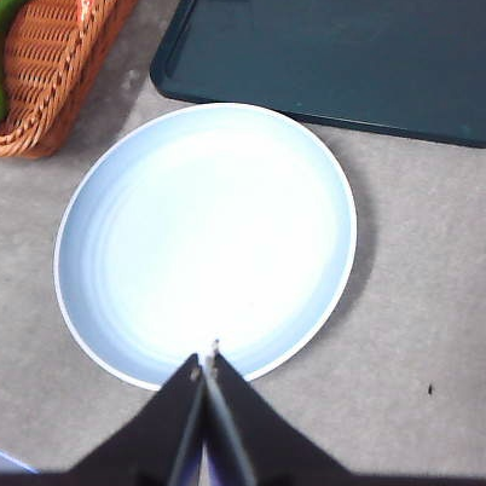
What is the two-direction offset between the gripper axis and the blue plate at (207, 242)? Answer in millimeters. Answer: 1 mm to the right / 49 mm down
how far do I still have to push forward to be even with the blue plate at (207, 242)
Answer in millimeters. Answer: 244 mm
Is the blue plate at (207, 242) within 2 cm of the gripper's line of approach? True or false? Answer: false
